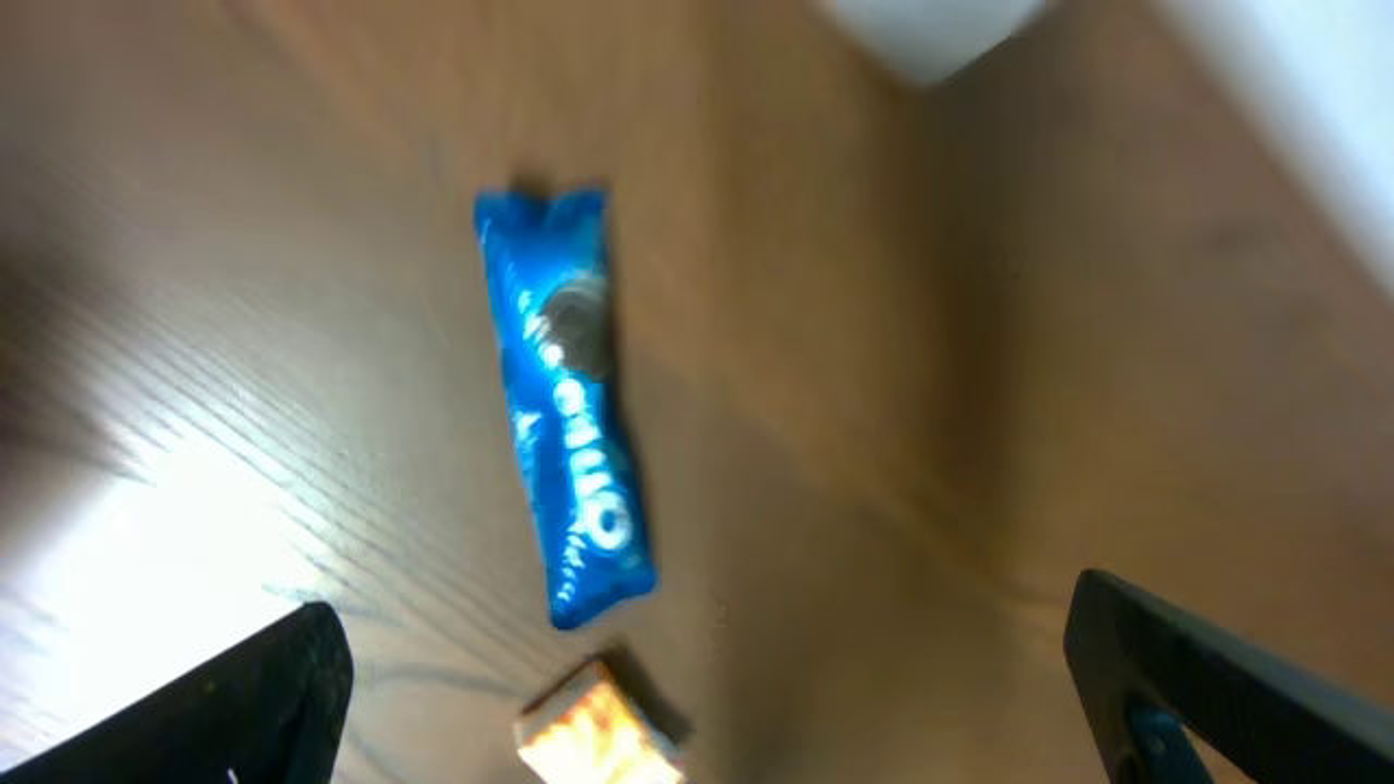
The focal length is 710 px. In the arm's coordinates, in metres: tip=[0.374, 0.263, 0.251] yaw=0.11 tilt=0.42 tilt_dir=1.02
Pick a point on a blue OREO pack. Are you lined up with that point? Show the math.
Blue OREO pack: at (539, 236)
Going straight down, the gripper lands at: (556, 416)
Offset right in the picture ~ -0.006 m
Offset up in the picture ~ 0.080 m
Picture right, in the arm's axes = (cos(yaw), sin(yaw)) = (cos(0.11), sin(0.11)) = (0.994, 0.110)
Picture up, in the arm's axes = (-sin(yaw), cos(yaw)) = (-0.110, 0.994)
Move = offset right * picture right + offset up * picture up = -0.006 * (0.994, 0.110) + 0.080 * (-0.110, 0.994) = (-0.015, 0.079) m
New position = tip + move = (0.374, 0.263) + (-0.015, 0.079) = (0.359, 0.342) m
Distance to move = sqrt((-0.015)**2 + 0.079**2) = 0.080 m
Lined up (within 0.02 m)? 0.080 >= 0.02, so no
